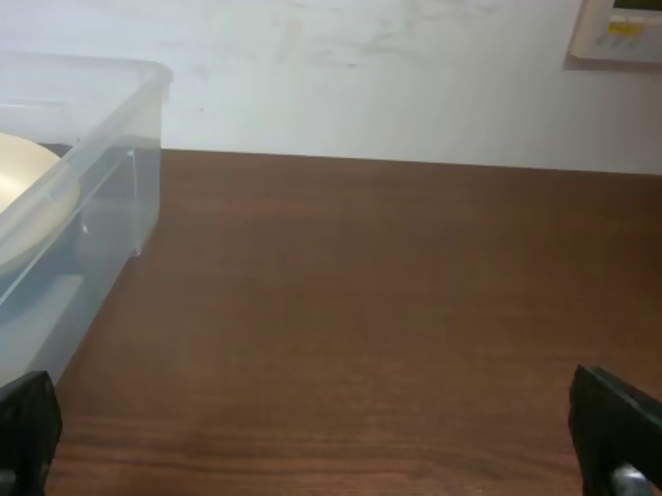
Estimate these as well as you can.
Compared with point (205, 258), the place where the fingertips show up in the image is lower.
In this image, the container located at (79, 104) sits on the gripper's left.
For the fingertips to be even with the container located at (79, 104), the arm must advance 14.1 inches.
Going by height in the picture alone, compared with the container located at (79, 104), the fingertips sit lower.
